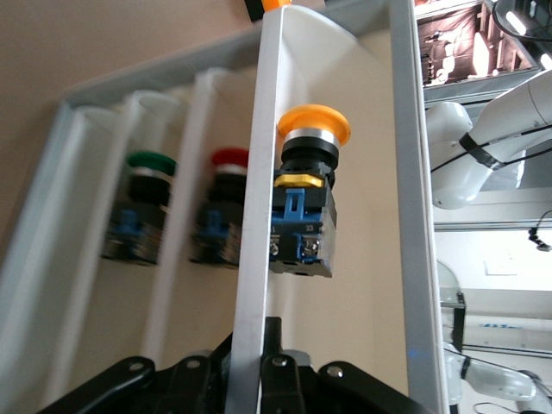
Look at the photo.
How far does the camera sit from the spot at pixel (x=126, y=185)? 234 mm.
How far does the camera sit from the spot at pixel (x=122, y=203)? 224 mm.
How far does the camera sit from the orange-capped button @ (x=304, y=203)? 156 mm.
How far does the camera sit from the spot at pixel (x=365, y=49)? 205 mm.
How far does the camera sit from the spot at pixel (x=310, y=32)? 200 mm.
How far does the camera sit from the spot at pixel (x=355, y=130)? 239 mm.
